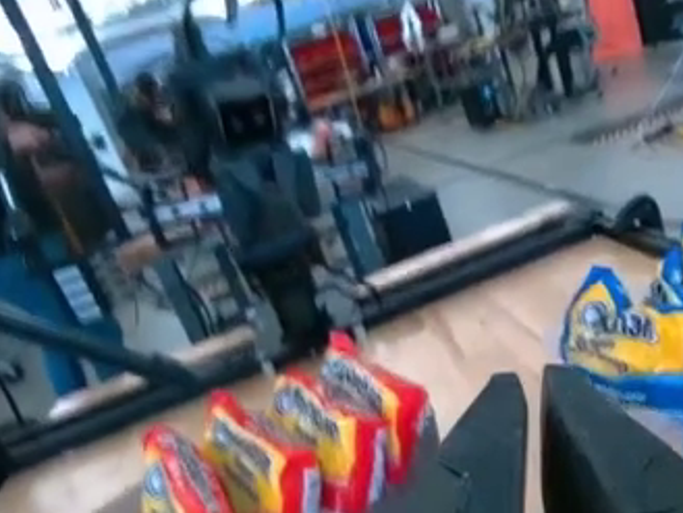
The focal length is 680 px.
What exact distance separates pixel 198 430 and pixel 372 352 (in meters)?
0.189

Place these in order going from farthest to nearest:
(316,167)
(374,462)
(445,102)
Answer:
(445,102) > (316,167) > (374,462)

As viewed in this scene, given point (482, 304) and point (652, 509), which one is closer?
point (652, 509)

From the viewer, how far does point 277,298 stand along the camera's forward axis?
2.446 ft

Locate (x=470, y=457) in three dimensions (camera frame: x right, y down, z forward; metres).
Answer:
(0.014, 0.022, 0.072)

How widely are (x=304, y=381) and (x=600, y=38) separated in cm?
484.8

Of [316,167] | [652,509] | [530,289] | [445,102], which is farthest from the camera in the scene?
[445,102]

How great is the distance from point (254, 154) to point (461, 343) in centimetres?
25.8

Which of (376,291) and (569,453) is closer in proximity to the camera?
(569,453)

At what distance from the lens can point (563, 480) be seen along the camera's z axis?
7.8cm

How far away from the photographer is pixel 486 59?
15.370 feet

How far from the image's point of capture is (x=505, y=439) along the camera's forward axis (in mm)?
76

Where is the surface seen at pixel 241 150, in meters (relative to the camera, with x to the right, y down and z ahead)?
(-0.077, -0.085, 0.571)

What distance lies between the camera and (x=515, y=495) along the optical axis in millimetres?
63

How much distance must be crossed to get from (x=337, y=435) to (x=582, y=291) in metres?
0.173

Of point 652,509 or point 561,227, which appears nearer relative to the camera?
point 652,509

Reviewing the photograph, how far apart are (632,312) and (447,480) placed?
1.037 ft

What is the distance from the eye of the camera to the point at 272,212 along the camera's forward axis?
1.776ft

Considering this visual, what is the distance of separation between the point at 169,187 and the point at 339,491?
283 mm

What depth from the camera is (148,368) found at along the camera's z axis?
77.6 centimetres

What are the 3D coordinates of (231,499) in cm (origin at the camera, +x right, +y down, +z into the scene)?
(-6.3, 14.4, 40.7)

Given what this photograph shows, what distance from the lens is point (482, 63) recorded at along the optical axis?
4694 millimetres

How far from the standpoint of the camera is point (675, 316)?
321 millimetres
